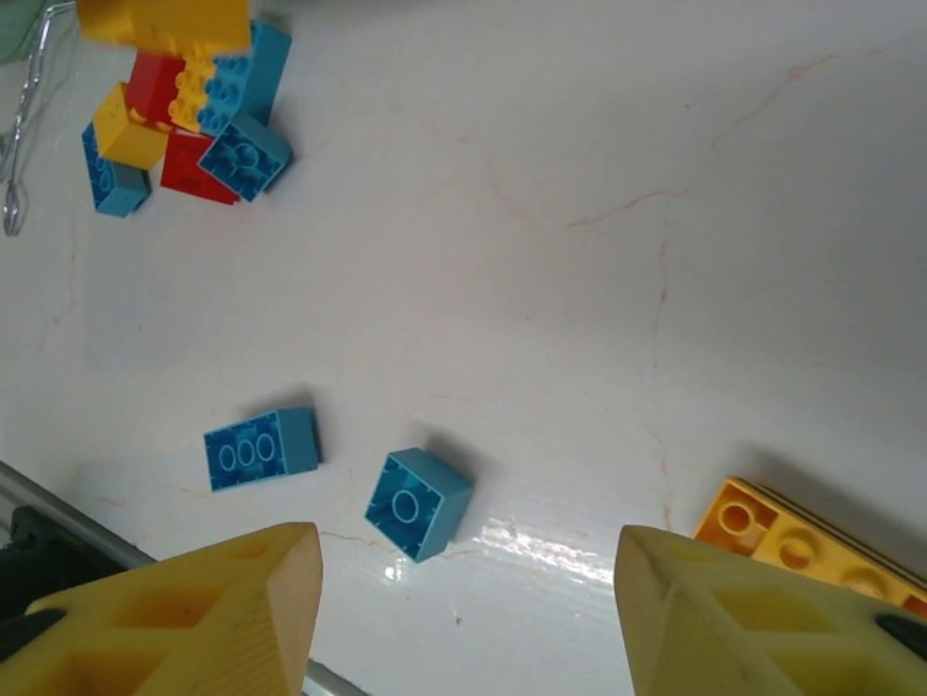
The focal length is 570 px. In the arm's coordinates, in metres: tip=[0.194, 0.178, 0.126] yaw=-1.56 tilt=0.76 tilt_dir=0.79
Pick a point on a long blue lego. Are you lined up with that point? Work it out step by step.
Long blue lego: pixel (242, 86)
Spot straight below the gripper: (659, 462)
Offset right in the picture ≈ -0.204 m
Offset up in the picture ≈ 0.178 m
Picture right, in the arm's axes = (cos(yaw), sin(yaw)) = (cos(-1.56), sin(-1.56)) = (0.011, -1.000)
Picture up, in the arm's axes = (-sin(yaw), cos(yaw)) = (1.000, 0.011)
Move = offset right × picture right + offset up × picture up = -0.204 × (0.011, -1.000) + 0.178 × (1.000, 0.011) = (0.176, 0.206) m
Goal = tip + move = (0.194, 0.178) + (0.176, 0.206) = (0.370, 0.384) m
Length of the move = √(0.176² + 0.206²) = 0.271 m
Lined up (within 0.02 m)? 0.271 ≥ 0.02, so no
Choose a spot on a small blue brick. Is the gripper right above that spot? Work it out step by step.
Small blue brick: pixel (420, 500)
Spot straight below the gripper: (659, 462)
Offset right in the picture ≈ -0.086 m
Offset up in the picture ≈ -0.020 m
Picture right, in the arm's axes = (cos(yaw), sin(yaw)) = (cos(-1.56), sin(-1.56)) = (0.011, -1.000)
Picture up, in the arm's axes = (-sin(yaw), cos(yaw)) = (1.000, 0.011)
Move = offset right × picture right + offset up × picture up = -0.086 × (0.011, -1.000) + (-0.020) × (1.000, 0.011) = (-0.021, 0.086) m
Goal = tip + move = (0.194, 0.178) + (-0.021, 0.086) = (0.173, 0.264) m
Length of the move = √((-0.021)² + 0.086²) = 0.089 m
Lined up (within 0.02 m)? 0.089 ≥ 0.02, so no
